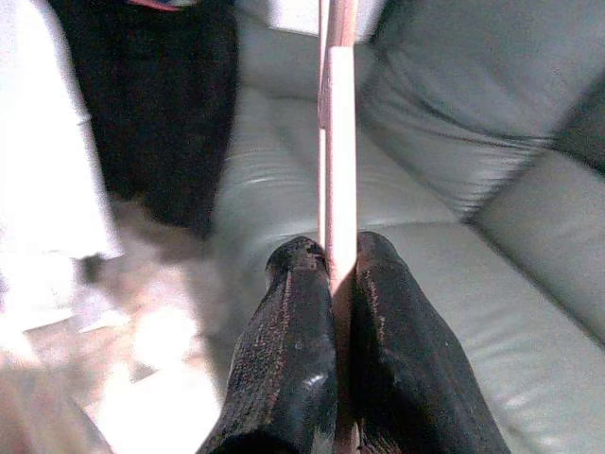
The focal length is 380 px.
Prompt: Guess how far the surface at (501, 313) is from the lens. (in m)
Response: 0.627 meters.

Prompt: How far from the surface at (488, 95) is the surface at (523, 90) (m)?
Response: 0.068 meters.

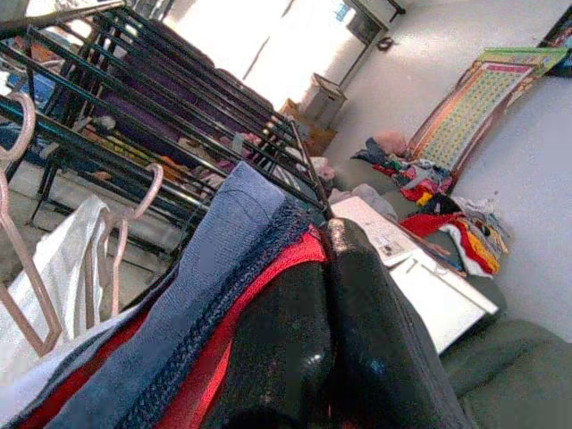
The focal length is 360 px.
Prompt: Guess how far the surface at (29, 116) is from the lens. (in m)
Response: 0.297 meters.

Prompt: How far from the surface at (98, 285) is the surface at (29, 116) (m)?
Response: 0.198 meters.

